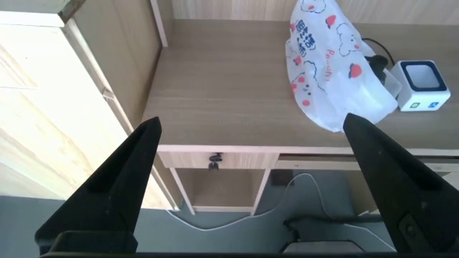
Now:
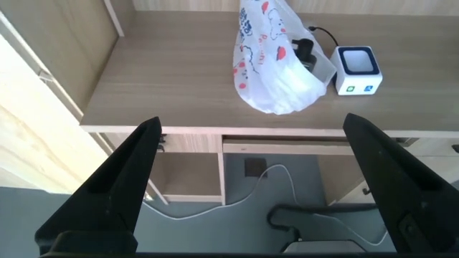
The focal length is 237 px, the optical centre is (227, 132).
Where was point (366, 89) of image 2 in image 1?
[430, 106]
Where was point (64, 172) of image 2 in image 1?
hidden
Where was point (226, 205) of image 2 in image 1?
[255, 215]
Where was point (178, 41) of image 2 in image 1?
[225, 53]
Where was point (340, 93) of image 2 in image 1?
[403, 109]
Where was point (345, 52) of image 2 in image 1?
[408, 67]
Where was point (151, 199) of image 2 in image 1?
[178, 209]
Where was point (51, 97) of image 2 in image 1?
[107, 115]
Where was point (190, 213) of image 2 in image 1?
[218, 224]
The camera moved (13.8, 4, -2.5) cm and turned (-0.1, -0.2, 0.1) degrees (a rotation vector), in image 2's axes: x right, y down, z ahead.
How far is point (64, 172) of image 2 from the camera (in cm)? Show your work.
Same point in image 1: hidden, so can't triangulate
Estimated depth ≈ 85.6 cm
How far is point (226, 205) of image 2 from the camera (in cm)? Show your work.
Same point in image 1: (255, 215)
Lens distortion: small
Corrected for the turn = (255, 215) rotated by (0.1, 0.2, -0.1) degrees = (256, 215)
Disparity in x = 256 - 226 = 30 px
Pixels from centre = 256 - 227 = 29 px
Depth = (focal length · move right - pixels from centre · move ahead) / disparity = (237 · 13.8 - 29 · (-2.5)) / 30 = (3270.6 - (-72.5)) / 30 = 3343.1 / 30 = 111.4 cm
